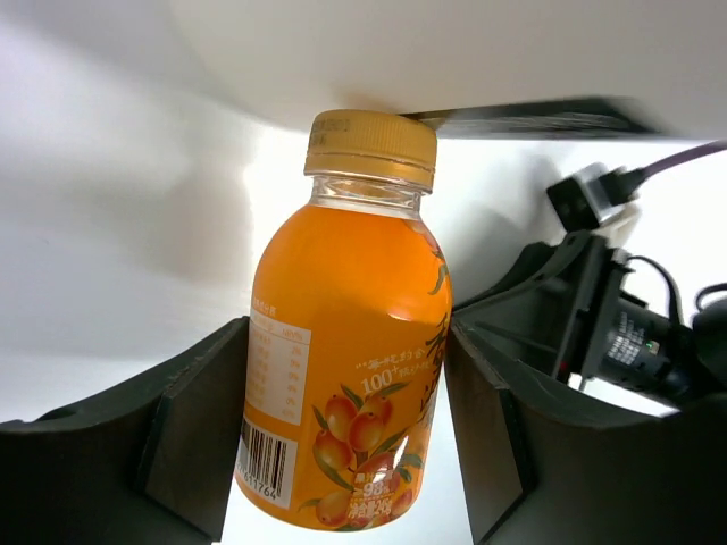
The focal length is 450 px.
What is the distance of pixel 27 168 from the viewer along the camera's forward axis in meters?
0.181

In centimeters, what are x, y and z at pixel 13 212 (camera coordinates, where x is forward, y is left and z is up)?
(18.2, 14.6, 2.5)

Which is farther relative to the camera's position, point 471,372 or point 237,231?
point 237,231

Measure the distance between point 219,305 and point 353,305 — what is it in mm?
145

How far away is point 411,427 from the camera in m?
0.118

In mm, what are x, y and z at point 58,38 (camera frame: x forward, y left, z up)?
(179, 125, 95)

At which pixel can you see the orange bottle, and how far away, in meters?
[347,341], 0.107 meters

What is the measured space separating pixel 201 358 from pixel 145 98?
0.497 feet

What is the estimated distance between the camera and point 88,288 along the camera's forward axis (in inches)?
7.88

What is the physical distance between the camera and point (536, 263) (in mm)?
317

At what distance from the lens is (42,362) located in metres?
0.196

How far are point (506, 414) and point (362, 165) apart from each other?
7.3cm

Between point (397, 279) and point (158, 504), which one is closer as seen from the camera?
point (158, 504)

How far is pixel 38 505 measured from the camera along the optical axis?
0.043m

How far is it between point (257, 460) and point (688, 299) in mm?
541

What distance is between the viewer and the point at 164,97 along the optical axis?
201 millimetres

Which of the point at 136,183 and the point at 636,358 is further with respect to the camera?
the point at 636,358

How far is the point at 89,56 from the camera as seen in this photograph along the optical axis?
7.27 inches
